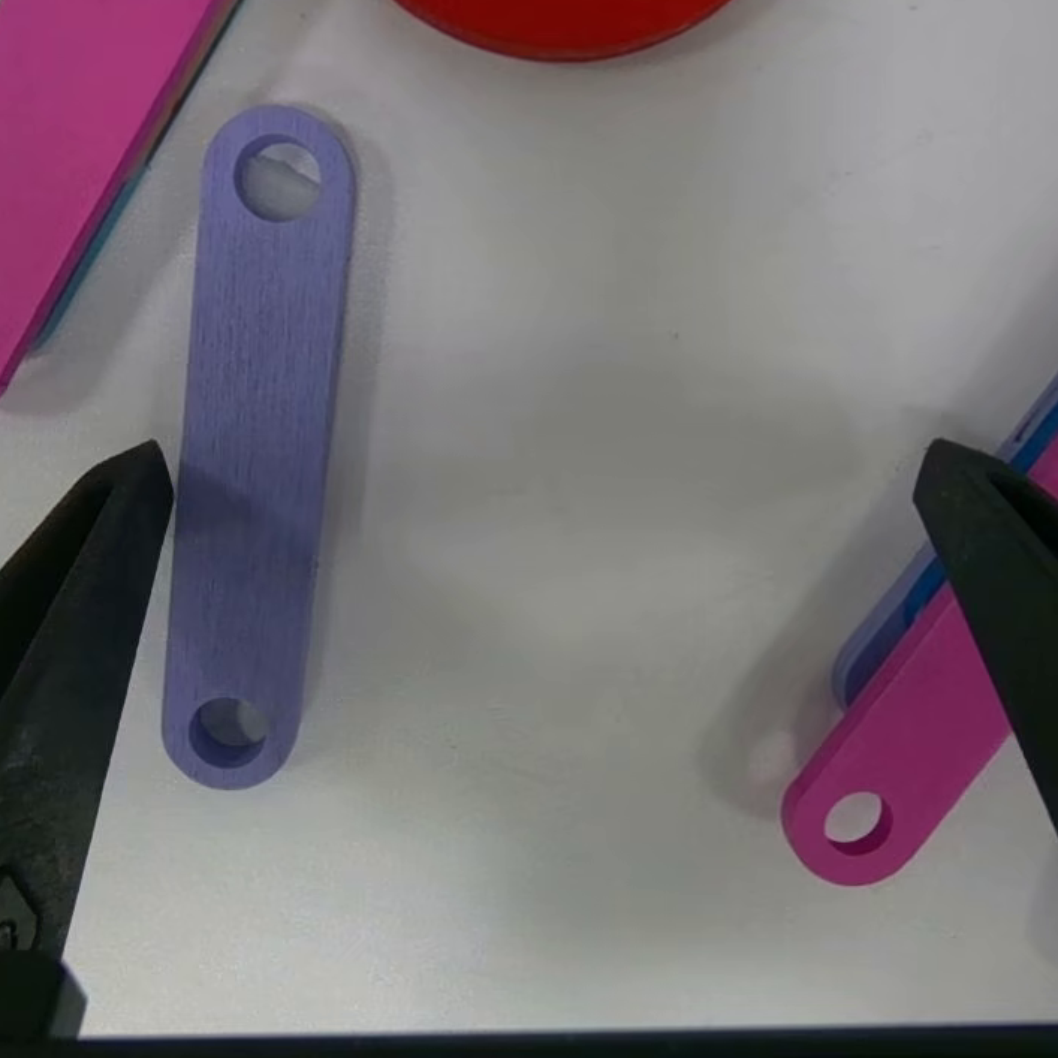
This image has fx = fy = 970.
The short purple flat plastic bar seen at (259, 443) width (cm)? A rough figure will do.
2

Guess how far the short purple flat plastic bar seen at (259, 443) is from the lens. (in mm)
122

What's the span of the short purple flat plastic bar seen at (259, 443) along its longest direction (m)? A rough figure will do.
0.09

